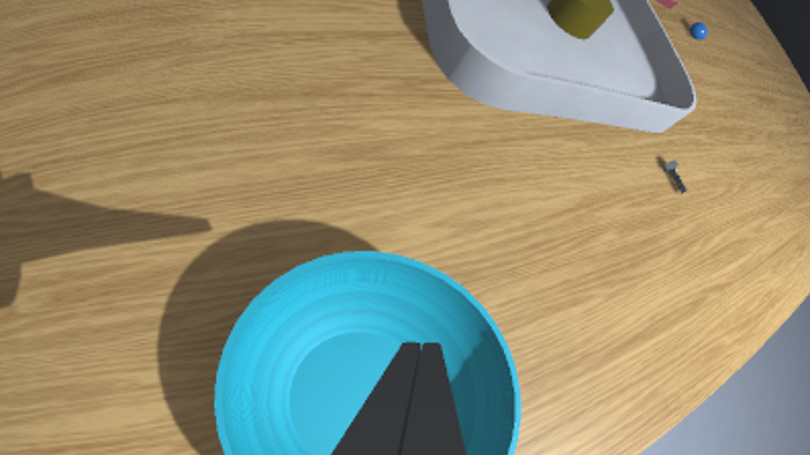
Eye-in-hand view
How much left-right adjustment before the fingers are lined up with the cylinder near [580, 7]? right: 11.1 centimetres
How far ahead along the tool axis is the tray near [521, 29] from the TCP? around 26.2 centimetres
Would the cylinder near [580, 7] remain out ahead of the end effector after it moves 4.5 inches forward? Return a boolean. true
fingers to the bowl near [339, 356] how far around 8.8 centimetres
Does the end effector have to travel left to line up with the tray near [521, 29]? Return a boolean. false
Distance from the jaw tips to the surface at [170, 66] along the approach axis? around 11.4 centimetres
